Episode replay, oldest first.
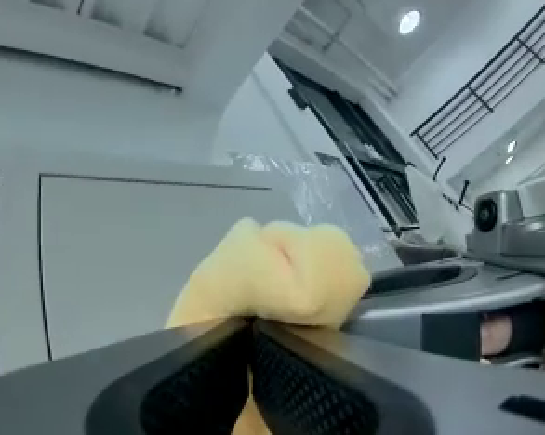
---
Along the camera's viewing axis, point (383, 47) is 4.82 metres out.
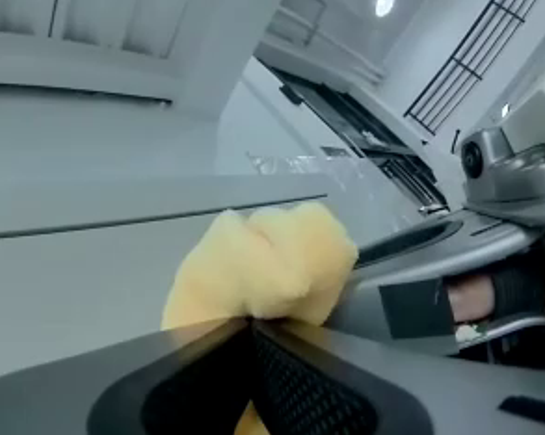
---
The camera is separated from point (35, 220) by 0.11 metres.
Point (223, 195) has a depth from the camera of 0.19 metres.
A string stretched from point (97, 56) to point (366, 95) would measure 5.25 metres.
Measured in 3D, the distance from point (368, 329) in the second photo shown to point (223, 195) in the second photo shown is 0.13 metres.
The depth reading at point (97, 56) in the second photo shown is 0.82 metres.
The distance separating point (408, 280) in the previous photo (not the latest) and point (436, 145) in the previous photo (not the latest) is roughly 6.47 metres.
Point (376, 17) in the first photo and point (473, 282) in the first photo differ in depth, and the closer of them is point (473, 282) in the first photo.
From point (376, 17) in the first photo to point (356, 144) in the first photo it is 2.77 metres.
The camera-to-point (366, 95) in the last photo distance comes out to 5.07 metres.
